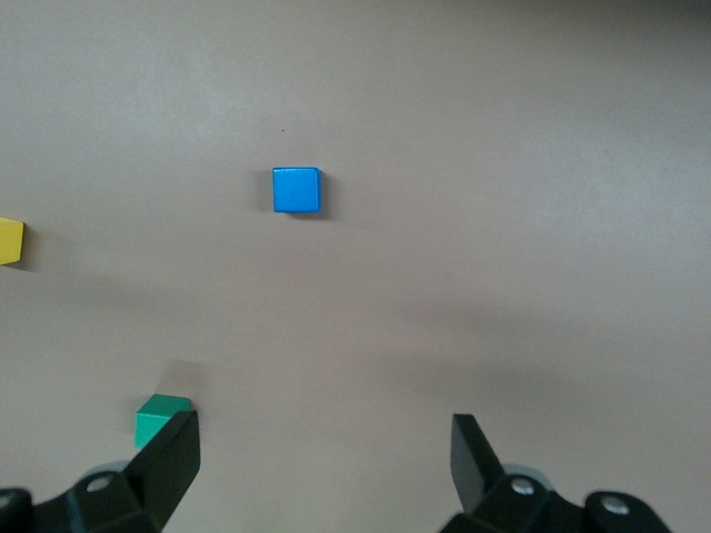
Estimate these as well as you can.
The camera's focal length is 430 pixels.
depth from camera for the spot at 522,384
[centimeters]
57.8 cm
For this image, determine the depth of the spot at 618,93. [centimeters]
50.9 cm
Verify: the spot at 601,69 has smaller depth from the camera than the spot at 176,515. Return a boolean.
true
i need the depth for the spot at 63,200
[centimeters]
52.3 cm
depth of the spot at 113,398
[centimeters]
57.4 cm
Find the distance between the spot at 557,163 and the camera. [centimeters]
52.4 cm
